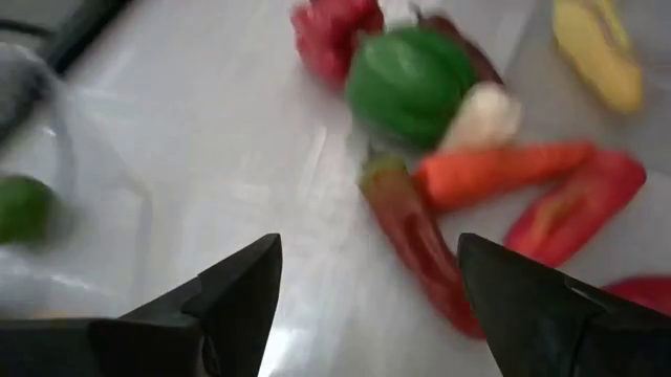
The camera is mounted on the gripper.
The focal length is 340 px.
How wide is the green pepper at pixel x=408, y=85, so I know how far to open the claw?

8.0 cm

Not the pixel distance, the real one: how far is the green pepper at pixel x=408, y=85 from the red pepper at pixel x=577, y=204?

12.8 cm

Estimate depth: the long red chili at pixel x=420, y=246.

20.0 cm

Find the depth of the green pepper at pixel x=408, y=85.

21.6 cm

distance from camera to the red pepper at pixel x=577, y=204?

20.8 cm

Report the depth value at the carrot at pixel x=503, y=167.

22.4 cm

